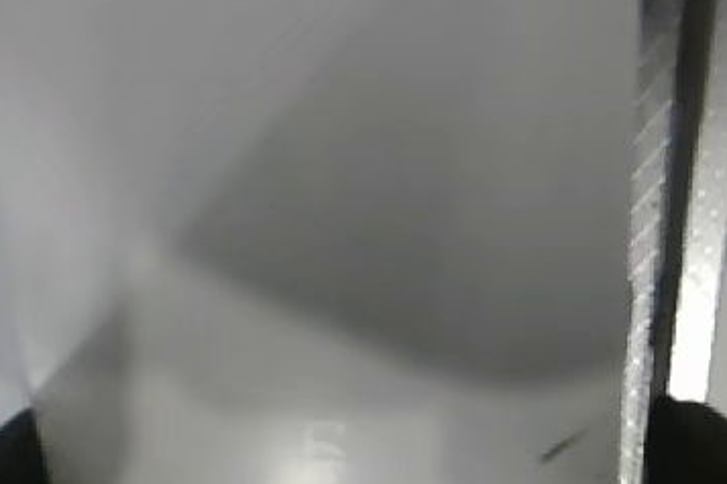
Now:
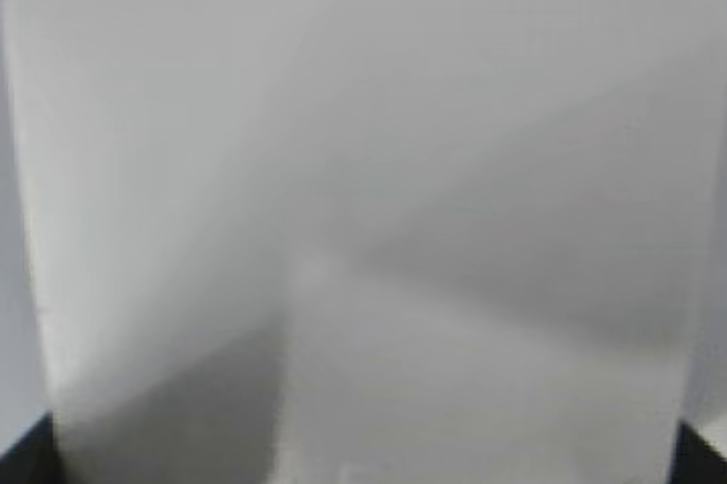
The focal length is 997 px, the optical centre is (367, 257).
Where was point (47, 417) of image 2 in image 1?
on the gripper
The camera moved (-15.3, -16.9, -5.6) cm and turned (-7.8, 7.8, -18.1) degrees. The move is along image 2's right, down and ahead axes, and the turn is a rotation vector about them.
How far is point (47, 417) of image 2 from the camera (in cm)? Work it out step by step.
Same point in image 1: it moves with the camera, so can't triangulate
Depth by eye ≈ 11.0 cm
